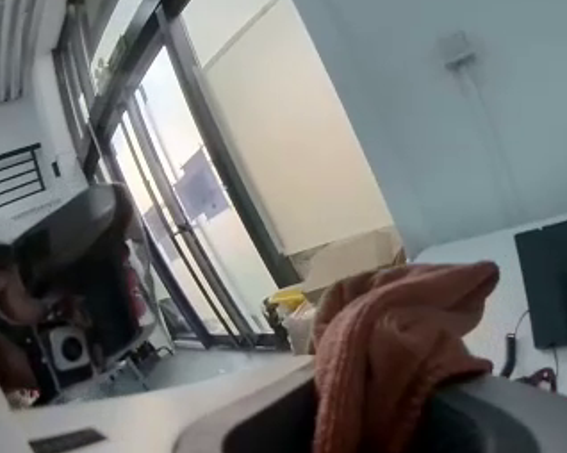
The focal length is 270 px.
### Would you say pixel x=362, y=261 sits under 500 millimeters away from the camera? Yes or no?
No.

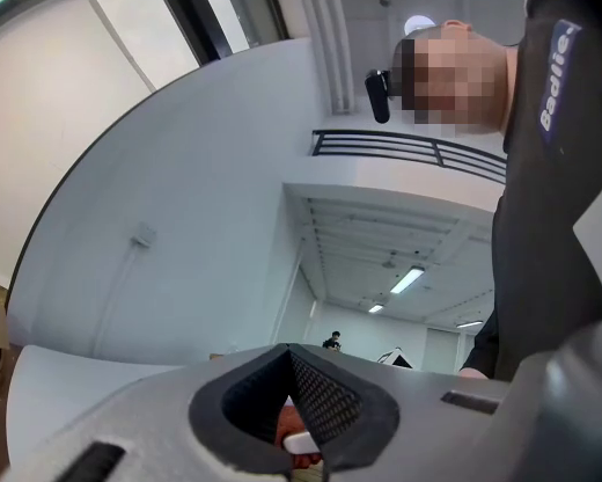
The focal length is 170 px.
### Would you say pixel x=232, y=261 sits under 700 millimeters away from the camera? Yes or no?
No.

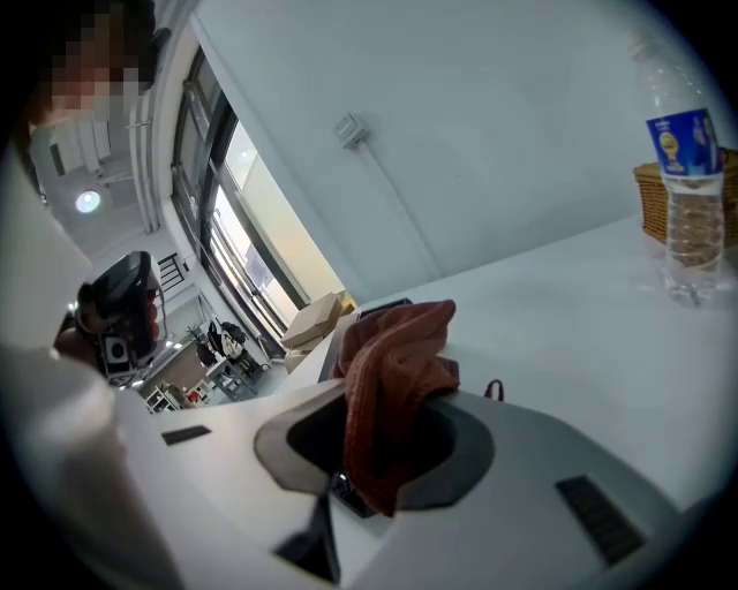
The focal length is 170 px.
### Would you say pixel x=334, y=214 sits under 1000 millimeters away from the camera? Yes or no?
Yes.

